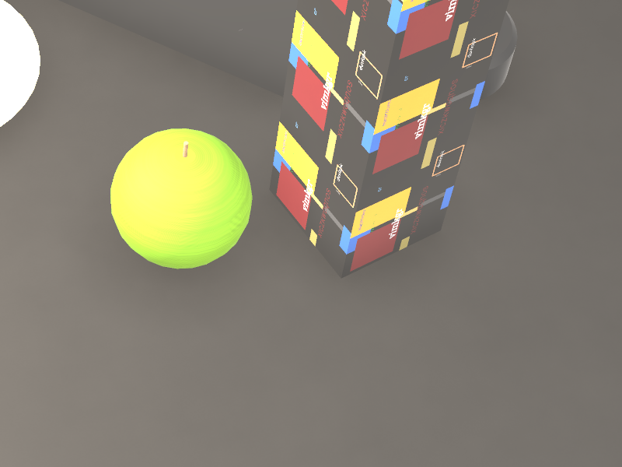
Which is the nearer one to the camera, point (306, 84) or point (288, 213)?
point (306, 84)

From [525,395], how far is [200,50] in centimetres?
29.8

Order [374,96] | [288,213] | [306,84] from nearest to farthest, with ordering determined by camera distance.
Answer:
[374,96], [306,84], [288,213]

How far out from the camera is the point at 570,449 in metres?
0.805

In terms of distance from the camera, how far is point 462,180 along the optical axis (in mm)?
915

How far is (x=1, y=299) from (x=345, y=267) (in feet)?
0.622

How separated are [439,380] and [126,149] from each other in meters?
0.233

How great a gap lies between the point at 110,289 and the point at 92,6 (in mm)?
216

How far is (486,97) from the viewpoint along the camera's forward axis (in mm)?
961

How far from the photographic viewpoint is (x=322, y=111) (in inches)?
31.45

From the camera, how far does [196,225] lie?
2.626 feet

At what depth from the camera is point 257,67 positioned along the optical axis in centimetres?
93.2

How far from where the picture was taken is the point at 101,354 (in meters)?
0.808

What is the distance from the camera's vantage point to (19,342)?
0.806 metres

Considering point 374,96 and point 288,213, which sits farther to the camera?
point 288,213

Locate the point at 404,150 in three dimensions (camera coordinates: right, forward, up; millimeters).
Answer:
(49, 793, 43)

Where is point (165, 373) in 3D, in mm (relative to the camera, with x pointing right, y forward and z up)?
(-77, 805, -74)

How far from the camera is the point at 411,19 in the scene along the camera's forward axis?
707 mm

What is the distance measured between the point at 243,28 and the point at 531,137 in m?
0.191

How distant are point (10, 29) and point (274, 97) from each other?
167mm

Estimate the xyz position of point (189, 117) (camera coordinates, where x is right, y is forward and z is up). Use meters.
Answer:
(-0.074, 0.921, 0.070)

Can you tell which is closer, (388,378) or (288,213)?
(388,378)

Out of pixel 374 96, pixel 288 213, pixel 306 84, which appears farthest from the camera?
pixel 288 213
